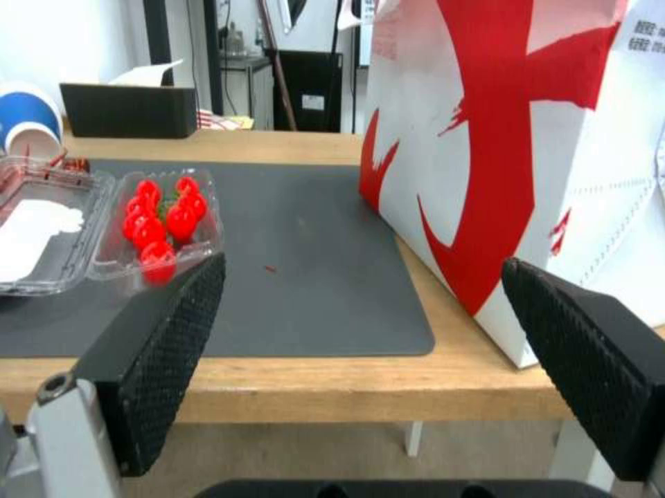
Any idea how far the bag at (512, 138) is from the blue paper cup at (28, 122)? Measure in inches. Round it.
24
Quick one: the spot at pixel (339, 179) nearer the lens than the bag at (512, 138)? Write 1 for yes and 0 for no.
0
What's nearer the camera in this picture, the blue paper cup at (28, 122) or the spot at pixel (568, 143)?
spot at pixel (568, 143)
Are the camera and the spot at pixel (128, 387) separated by more than 4 inches? Write 1 for yes and 0 for no.
0
Depth of the spot at pixel (157, 177) minus depth of the spot at pixel (581, 373)? Measure in inches. Round it.
13
Find the distance between the spot at pixel (344, 246) and the camera. Measure in inches. Round it.
15
